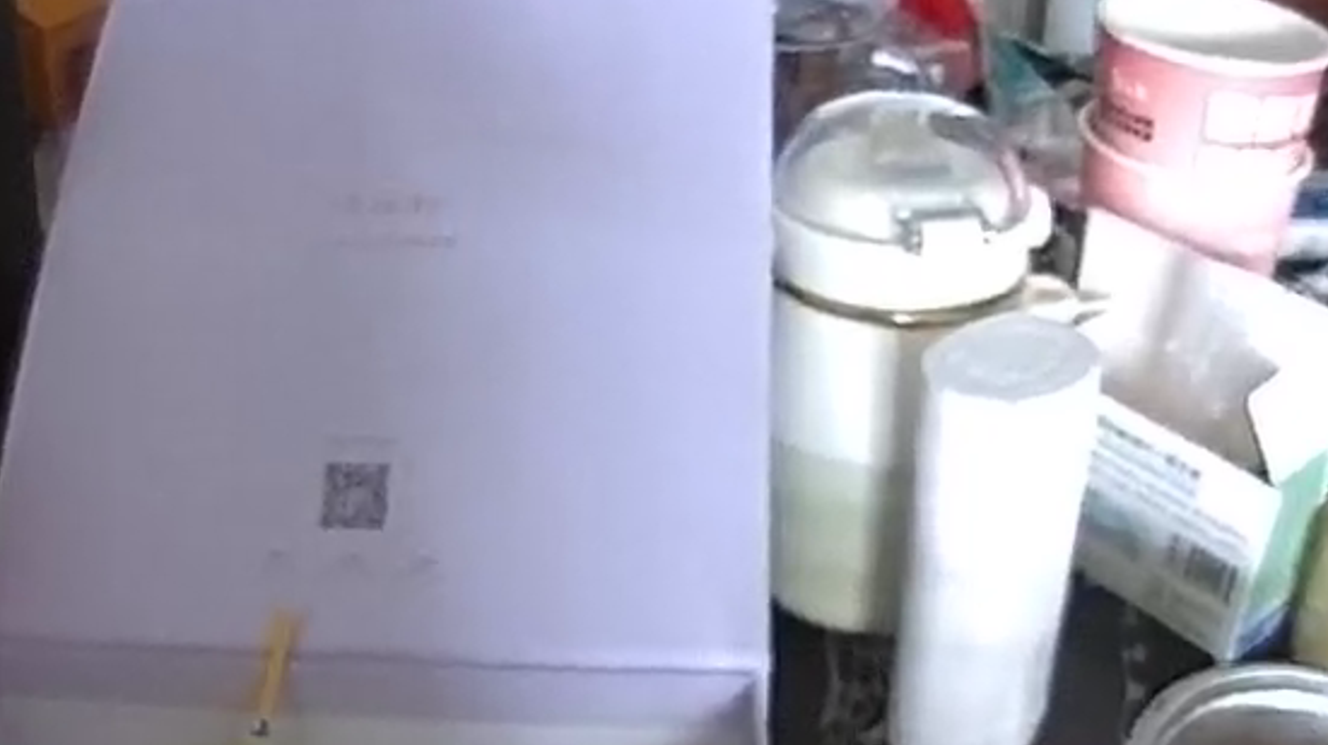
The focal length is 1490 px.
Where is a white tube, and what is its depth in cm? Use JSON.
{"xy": [1013, 394], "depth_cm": 36.6}
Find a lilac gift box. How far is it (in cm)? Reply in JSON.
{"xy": [396, 329], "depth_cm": 40.5}
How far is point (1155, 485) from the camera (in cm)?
47.0
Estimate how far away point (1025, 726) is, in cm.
43.0
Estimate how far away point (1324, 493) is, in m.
0.465
